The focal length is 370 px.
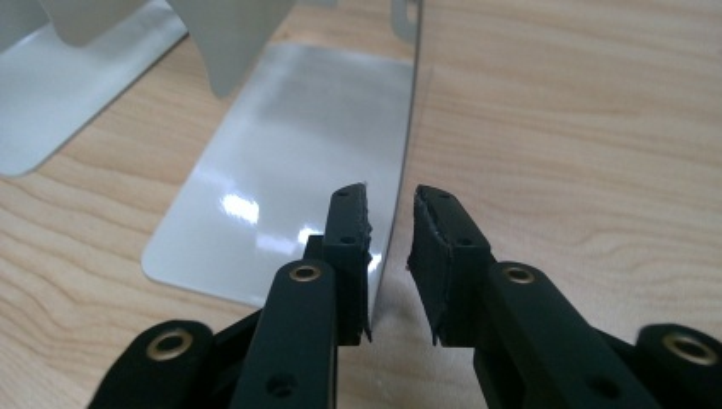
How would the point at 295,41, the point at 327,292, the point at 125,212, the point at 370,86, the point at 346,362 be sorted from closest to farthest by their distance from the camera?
the point at 327,292, the point at 346,362, the point at 125,212, the point at 370,86, the point at 295,41

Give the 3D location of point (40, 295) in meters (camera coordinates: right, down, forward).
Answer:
(-0.111, 0.032, 0.127)

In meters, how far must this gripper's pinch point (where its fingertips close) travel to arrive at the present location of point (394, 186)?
0.038

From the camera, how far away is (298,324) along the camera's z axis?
58 millimetres

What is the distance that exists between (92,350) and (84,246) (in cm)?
4.1

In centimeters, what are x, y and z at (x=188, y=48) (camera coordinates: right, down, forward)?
(-9.5, -8.6, 20.2)

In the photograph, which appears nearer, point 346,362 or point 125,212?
point 346,362

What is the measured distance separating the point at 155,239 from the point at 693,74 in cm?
25.6

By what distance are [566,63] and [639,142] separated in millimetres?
56

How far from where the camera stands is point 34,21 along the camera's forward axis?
0.215 m

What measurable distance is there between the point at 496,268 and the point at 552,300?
12mm

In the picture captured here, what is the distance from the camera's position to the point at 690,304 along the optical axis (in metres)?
0.120

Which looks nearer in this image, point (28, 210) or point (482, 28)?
point (28, 210)

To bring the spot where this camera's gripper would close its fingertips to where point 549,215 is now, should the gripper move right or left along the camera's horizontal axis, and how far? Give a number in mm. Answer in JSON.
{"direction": "right", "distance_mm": 62}

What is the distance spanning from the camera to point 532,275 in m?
0.070

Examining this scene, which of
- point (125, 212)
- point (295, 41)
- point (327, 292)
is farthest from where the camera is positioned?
point (295, 41)

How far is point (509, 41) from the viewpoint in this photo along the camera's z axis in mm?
199

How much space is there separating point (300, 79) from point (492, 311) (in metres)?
0.151

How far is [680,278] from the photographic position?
0.125 metres

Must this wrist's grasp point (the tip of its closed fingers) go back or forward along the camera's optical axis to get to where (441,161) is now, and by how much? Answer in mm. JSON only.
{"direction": "forward", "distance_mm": 42}

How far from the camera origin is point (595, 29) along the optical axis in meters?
0.202

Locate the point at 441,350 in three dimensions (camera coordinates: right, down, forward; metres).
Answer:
(0.025, 0.045, 0.114)

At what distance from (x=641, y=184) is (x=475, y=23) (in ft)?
0.403

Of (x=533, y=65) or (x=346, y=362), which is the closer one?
(x=346, y=362)

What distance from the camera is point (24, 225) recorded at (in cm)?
14.3

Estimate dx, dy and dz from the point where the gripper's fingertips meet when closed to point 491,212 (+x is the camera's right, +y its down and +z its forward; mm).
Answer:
(41, -4, 28)

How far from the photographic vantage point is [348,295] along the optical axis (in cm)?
7.7
